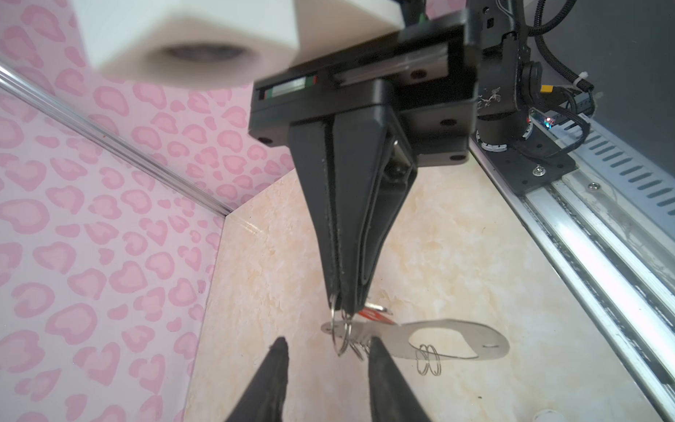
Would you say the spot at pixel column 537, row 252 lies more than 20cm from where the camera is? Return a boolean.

true

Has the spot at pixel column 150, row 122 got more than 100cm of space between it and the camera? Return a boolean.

false

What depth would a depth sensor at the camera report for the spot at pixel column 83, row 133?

58.6cm

